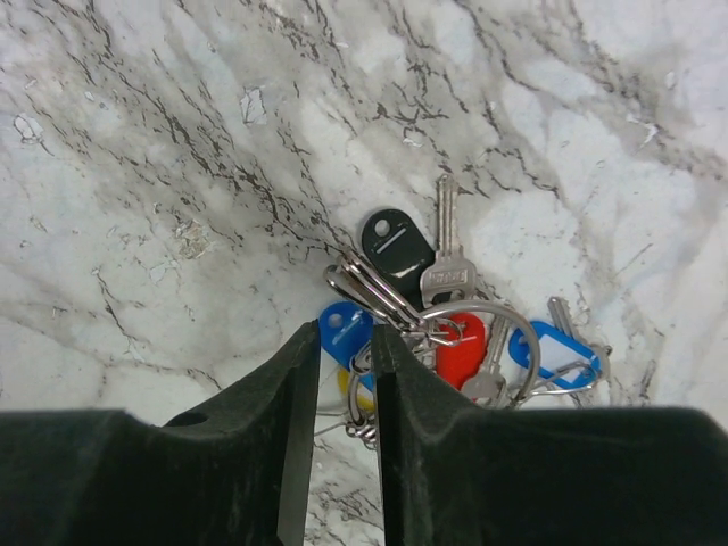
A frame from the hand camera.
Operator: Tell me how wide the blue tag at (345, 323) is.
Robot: About 21 millimeters
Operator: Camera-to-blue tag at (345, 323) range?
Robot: About 174 millimeters
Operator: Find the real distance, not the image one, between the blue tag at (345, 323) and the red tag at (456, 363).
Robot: About 51 millimeters
